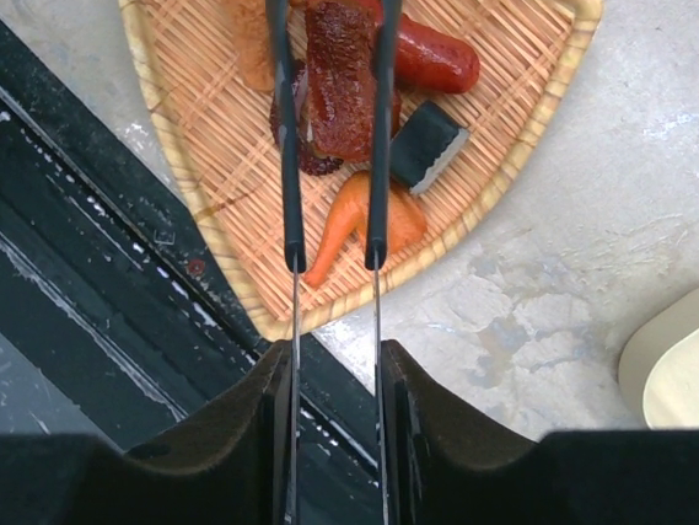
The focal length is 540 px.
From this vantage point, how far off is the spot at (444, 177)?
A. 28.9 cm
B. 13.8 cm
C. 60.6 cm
A
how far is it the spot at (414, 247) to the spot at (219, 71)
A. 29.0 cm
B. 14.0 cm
B
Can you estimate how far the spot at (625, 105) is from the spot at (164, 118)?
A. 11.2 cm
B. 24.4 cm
B
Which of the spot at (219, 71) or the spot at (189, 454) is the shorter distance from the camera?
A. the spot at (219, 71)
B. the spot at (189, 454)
B
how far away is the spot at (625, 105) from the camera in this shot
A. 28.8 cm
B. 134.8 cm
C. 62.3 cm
A
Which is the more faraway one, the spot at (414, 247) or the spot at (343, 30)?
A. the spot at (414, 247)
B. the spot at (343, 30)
A
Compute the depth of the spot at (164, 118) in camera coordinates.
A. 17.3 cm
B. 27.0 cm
B
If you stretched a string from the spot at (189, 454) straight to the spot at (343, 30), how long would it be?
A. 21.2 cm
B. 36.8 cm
A
